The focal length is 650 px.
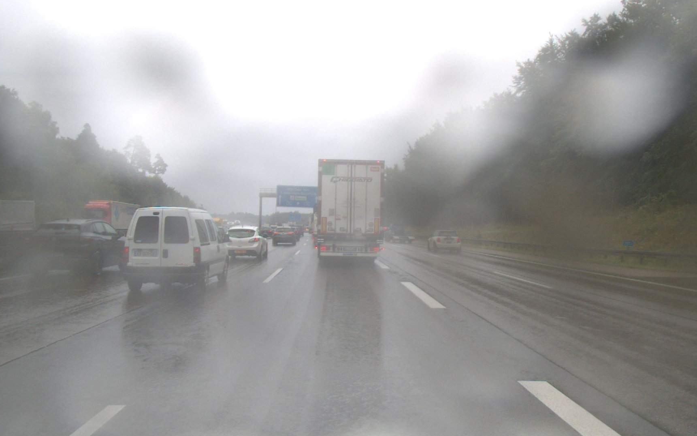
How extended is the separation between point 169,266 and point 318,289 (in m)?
11.4

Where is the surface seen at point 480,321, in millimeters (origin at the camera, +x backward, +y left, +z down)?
(-10653, -2161, 1612)

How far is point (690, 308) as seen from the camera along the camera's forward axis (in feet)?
42.8

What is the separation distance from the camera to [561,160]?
60.6 m

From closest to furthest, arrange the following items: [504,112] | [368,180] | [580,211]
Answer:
[368,180] → [580,211] → [504,112]

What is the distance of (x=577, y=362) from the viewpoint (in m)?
7.53

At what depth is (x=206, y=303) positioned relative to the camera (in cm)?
1454

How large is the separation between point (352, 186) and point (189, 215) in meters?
11.5

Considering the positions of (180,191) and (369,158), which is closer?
(180,191)

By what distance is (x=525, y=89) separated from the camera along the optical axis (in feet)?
226

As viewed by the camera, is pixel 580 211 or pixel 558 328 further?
pixel 580 211

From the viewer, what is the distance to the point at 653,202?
120 ft

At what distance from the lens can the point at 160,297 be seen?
14332 millimetres

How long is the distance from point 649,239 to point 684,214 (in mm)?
2052

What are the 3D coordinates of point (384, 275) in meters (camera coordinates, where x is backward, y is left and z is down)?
(-25.37, -1.42, 2.14)

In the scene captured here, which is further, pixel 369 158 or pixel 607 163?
pixel 607 163

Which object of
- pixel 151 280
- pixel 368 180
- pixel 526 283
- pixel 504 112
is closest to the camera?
pixel 151 280

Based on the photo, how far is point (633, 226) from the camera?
36913 millimetres

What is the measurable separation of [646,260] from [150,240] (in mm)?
25114

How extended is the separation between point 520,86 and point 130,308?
61.6m

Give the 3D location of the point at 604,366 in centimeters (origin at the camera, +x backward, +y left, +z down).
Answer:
(-736, -290, 159)

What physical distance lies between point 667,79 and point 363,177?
22.9 meters

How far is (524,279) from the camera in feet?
65.7
